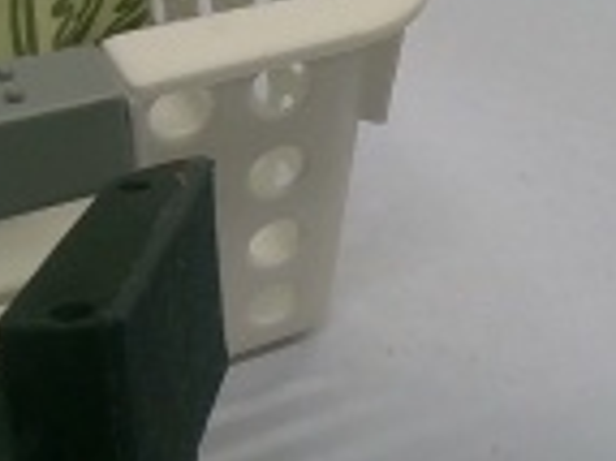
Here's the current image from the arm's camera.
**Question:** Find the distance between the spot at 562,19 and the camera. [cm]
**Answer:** I'd estimate 27 cm.

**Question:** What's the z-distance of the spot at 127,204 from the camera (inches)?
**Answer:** I'd estimate 4 in.

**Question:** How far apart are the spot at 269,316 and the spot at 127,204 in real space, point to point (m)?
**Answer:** My estimate is 0.06 m.

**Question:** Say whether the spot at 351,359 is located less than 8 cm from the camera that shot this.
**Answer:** No.

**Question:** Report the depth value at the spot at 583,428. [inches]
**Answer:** The spot at 583,428 sits about 6 in away.

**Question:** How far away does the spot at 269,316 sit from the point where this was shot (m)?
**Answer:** Maybe 0.16 m.

